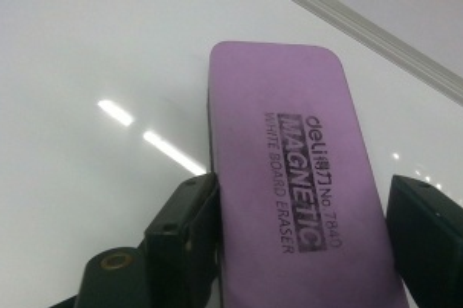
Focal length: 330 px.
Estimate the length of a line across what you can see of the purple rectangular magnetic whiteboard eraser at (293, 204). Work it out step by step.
Actual span ≈ 4.3 cm
Edges: (222, 209), (377, 199)
Apparent span = √((377 − 222)² + (209 − 199)²) = 155 px
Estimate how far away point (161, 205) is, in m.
0.117
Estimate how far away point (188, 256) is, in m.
0.069
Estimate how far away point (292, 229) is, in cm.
8.6
